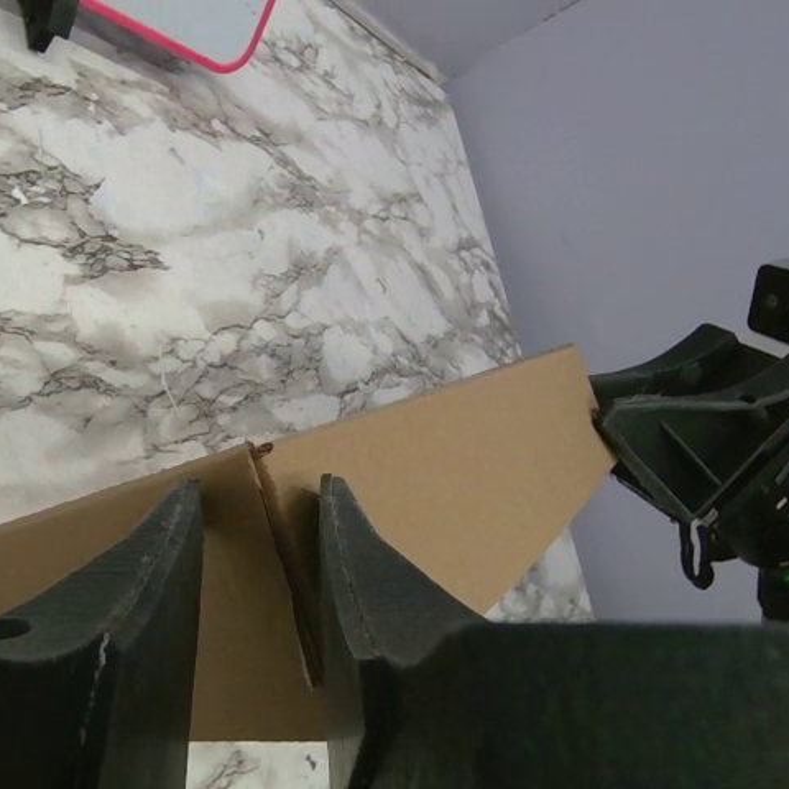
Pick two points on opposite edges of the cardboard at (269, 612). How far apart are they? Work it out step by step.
Actual size: about 6.0 cm
Opposite edges: (221, 453), (307, 738)
Size in the image = sqrt((307 - 221)^2 + (738 - 453)^2) = 298 px
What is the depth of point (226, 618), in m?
0.151
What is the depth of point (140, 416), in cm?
35.9
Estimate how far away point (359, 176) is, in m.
0.629
